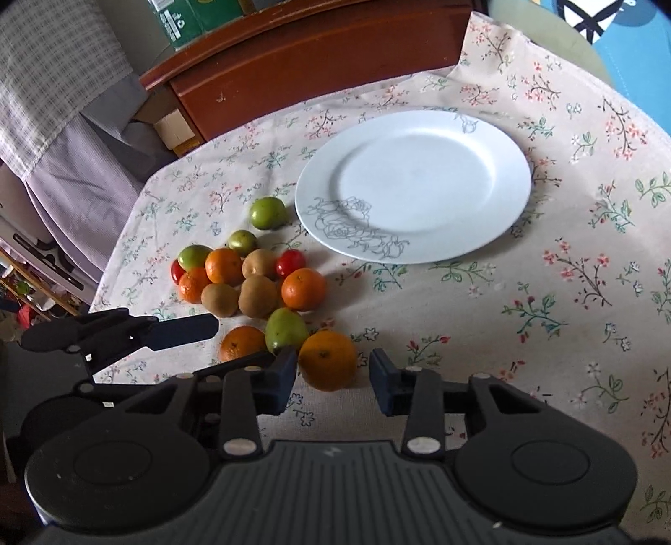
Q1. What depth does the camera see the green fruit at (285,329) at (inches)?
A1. 7.3 inches.

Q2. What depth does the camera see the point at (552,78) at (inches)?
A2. 7.5 inches.

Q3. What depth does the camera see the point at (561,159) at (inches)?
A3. 8.5 inches.

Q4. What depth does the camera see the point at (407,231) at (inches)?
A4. 8.7 inches.

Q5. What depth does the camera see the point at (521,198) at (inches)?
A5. 7.6 inches.

